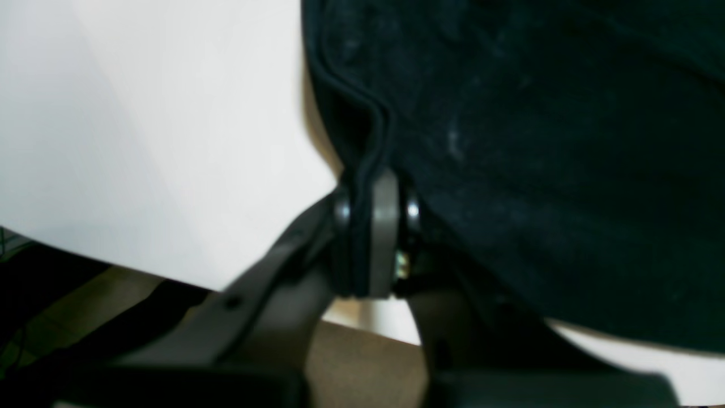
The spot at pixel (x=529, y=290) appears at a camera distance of 13.7 centimeters.
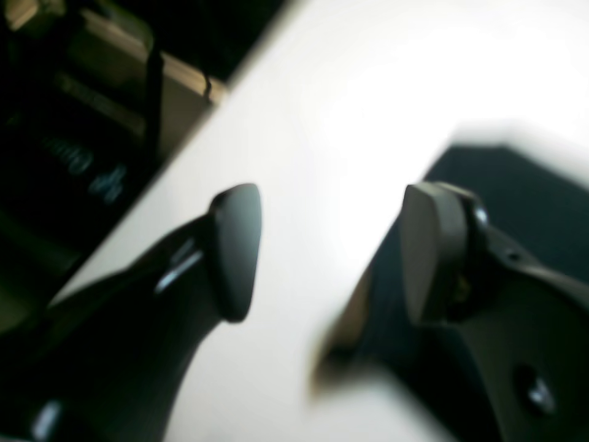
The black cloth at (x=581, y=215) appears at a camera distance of 29.6 centimeters.
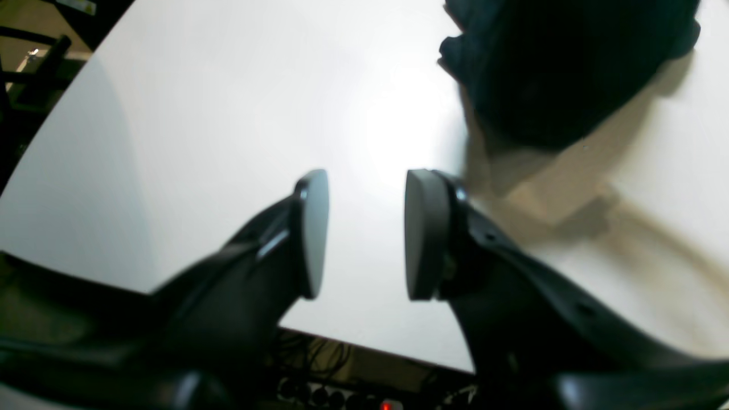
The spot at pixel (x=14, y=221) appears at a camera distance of 23.9 centimeters.
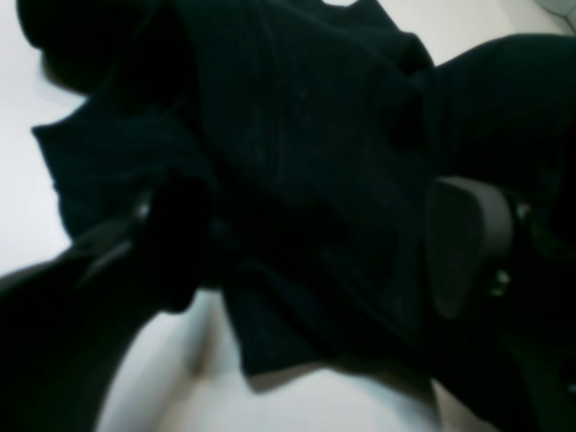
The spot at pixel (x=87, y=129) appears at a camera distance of 13.1 centimeters.
